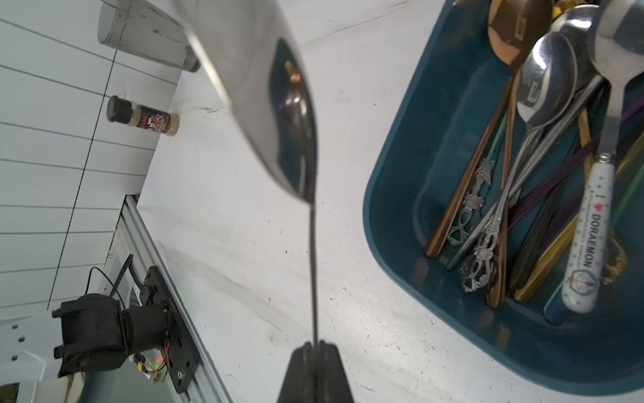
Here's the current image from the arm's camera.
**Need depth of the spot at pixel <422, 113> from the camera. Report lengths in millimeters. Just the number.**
223

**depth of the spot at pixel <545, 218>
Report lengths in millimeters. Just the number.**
209

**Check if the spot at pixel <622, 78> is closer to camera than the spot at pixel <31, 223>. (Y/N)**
Y

